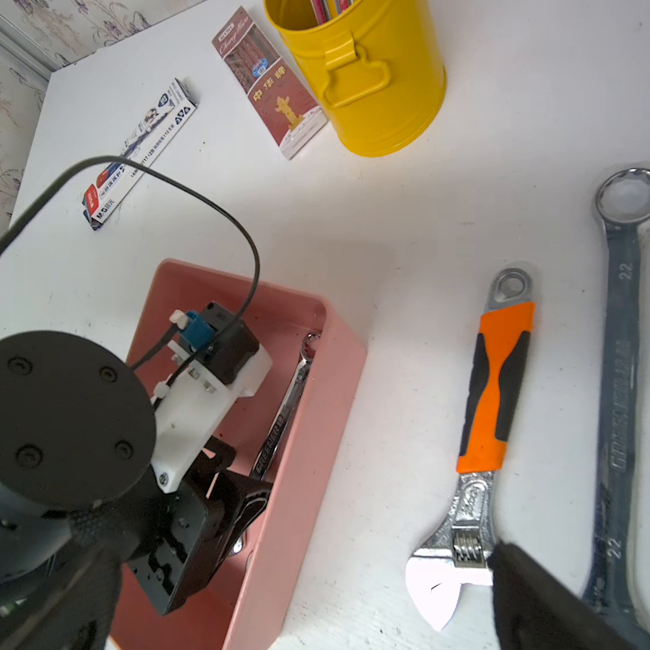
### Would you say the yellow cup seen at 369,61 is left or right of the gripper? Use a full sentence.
For alignment with the yellow cup seen at 369,61, the direction of travel is right.

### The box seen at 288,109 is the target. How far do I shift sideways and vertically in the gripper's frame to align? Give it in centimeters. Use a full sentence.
Aligning the claw with the box seen at 288,109 in the gripper's own frame takes 0.6cm left and 10.9cm up.

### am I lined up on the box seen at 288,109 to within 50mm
No

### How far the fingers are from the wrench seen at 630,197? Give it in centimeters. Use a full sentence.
The Euclidean distance from the gripper fingertips to the wrench seen at 630,197 is 26.8cm.

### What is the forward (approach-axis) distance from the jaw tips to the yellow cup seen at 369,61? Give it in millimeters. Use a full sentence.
Ignoring sideways offset, the yellow cup seen at 369,61 is ahead of the fingertips along the gripper's axis by 218mm.

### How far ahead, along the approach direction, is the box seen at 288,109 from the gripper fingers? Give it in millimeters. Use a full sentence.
Counting only the direction the gripper points, the box seen at 288,109 is ahead of the jaw tips by 349mm.

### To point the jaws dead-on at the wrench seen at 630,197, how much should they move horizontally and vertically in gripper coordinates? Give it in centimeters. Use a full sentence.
The in-plane displacement from the gripper axis to the wrench seen at 630,197 amounts to 19.5cm right and 5.9cm up.

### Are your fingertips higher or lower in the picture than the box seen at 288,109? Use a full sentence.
In the picture, the fingertips appear lower than the box seen at 288,109.

